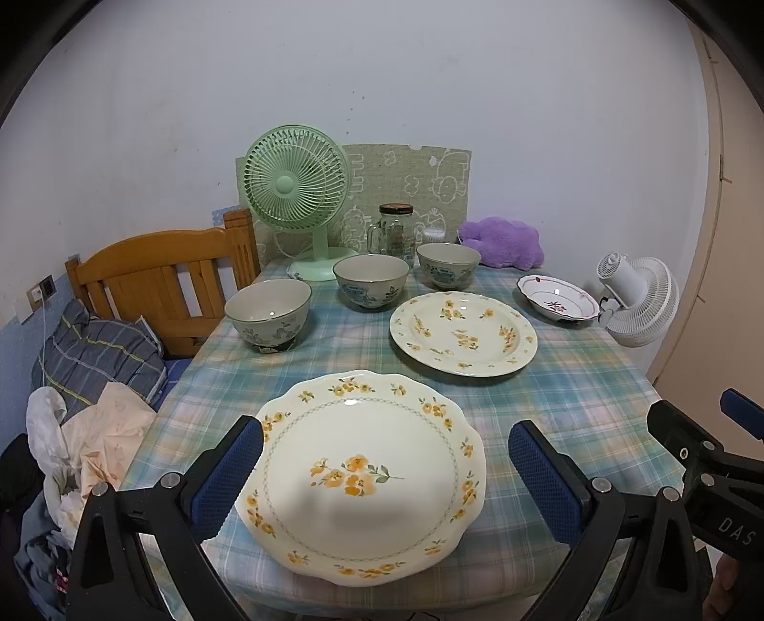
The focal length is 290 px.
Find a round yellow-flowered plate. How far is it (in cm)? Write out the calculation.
Position in the image: (463, 335)
Endpoints: (390, 319), (537, 349)
Size in the image = sqrt((537 - 390)^2 + (349 - 319)^2) = 150 px
Physical size ≈ 20.2 cm
Distance = focal length * physical size / size in the image = 290 * 20.2 / 150 = 39.1 cm
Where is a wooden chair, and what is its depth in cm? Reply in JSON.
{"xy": [158, 273], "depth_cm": 70.2}
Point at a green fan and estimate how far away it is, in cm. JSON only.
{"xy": [295, 177], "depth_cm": 43.3}
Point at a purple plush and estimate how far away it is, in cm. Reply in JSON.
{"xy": [502, 241], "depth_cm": 63.4}
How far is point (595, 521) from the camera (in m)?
0.05
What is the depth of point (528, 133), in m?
0.55
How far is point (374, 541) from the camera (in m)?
0.18
